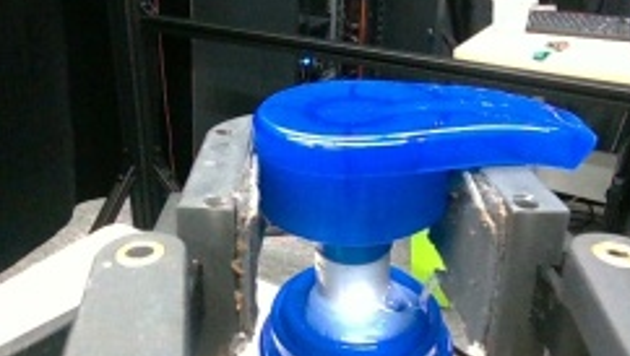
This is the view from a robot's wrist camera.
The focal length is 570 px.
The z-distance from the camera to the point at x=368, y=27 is 6.6 ft.
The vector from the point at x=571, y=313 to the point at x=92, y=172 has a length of 6.0 ft.
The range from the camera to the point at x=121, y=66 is 4.9 ft.
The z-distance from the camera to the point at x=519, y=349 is 0.3 ft.
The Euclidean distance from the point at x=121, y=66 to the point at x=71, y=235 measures 1.8 ft.
